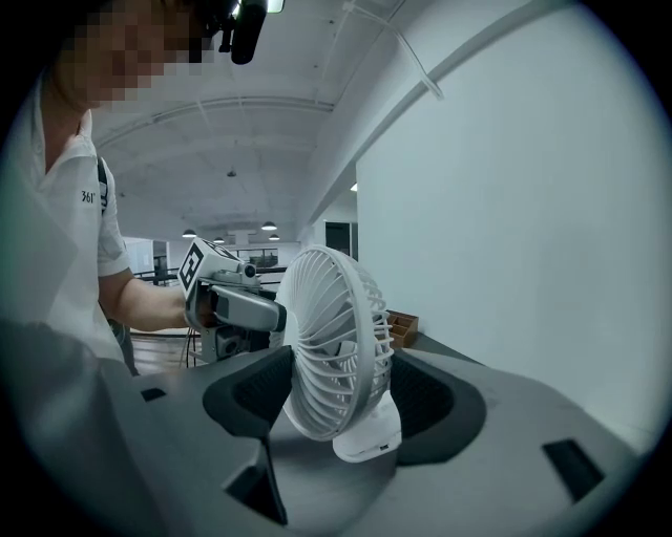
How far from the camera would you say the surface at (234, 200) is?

That's 446 cm.

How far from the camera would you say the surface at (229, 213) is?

That's 487 cm.

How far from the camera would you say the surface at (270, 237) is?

That's 516 cm.

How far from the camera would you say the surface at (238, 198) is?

That's 443 cm.

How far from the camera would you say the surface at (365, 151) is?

That's 121 cm.

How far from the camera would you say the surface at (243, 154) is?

That's 271 cm.

